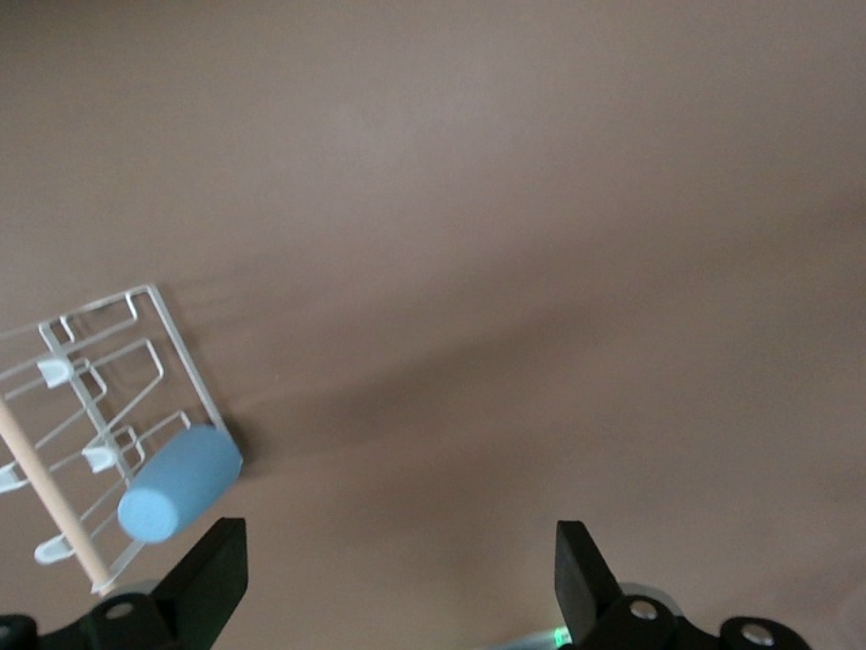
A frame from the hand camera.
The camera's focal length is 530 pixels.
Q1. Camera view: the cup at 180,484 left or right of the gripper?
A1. left

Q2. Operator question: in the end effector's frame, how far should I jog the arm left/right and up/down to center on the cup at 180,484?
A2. 227 mm left; 107 mm down

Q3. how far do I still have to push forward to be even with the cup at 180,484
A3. roughly 308 mm

